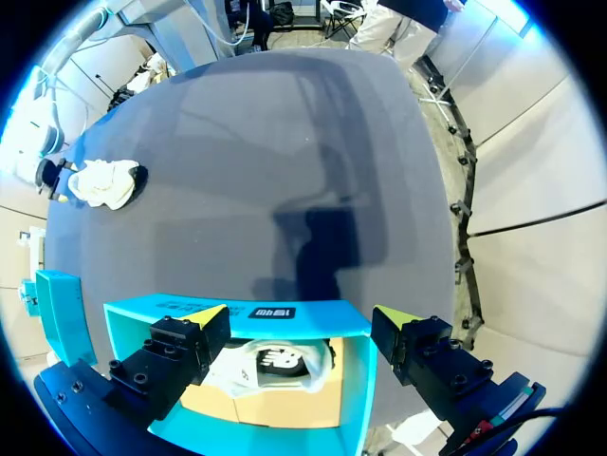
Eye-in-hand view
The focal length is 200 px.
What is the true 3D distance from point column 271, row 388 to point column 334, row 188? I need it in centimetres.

32.0 centimetres.

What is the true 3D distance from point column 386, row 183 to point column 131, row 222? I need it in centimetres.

54.4 centimetres.

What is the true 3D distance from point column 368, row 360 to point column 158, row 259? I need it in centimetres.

39.1 centimetres.

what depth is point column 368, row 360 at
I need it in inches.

6.6 inches.

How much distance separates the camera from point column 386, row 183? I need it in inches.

13.2 inches.

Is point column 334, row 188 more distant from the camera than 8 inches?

Yes.

